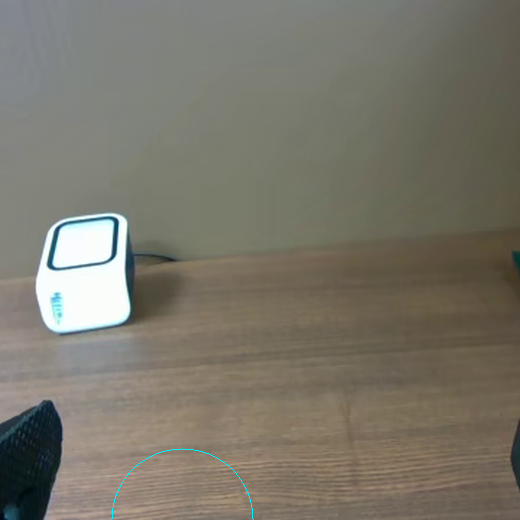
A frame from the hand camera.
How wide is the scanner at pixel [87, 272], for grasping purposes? Around 9.5 cm
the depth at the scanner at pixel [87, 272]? Around 48.2 cm
